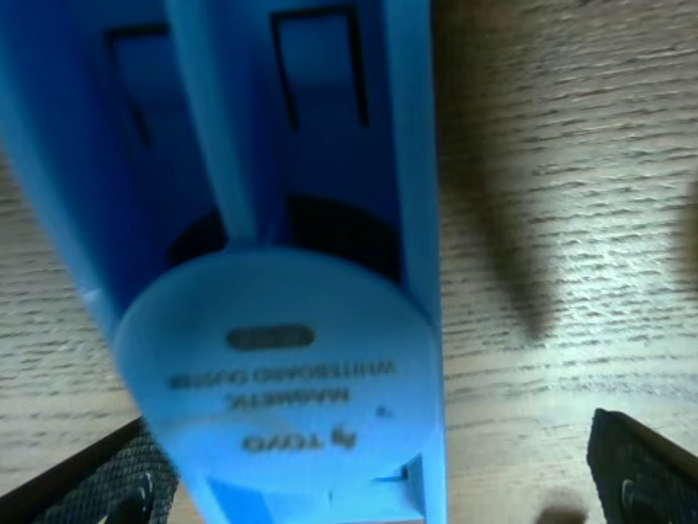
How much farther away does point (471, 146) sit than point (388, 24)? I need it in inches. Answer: 1.2
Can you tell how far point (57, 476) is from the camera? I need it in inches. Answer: 2.7
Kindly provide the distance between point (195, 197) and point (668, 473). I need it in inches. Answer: 3.3
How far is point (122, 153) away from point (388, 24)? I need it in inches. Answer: 1.8
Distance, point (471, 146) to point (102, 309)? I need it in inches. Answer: 2.5
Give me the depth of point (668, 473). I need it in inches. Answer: 2.6
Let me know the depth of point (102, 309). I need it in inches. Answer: 2.8
